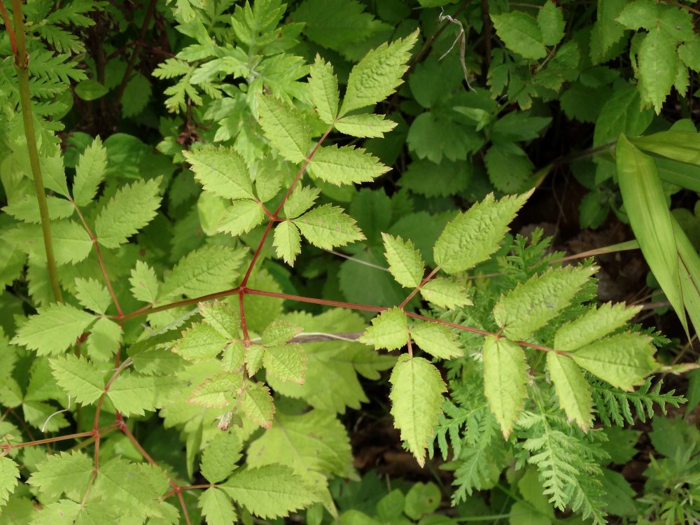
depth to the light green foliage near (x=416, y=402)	0.39 meters.
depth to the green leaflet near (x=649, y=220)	0.50 meters.
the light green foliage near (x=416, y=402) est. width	0.02 meters.
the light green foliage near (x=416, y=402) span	0.05 meters.
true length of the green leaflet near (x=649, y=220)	0.12 meters.
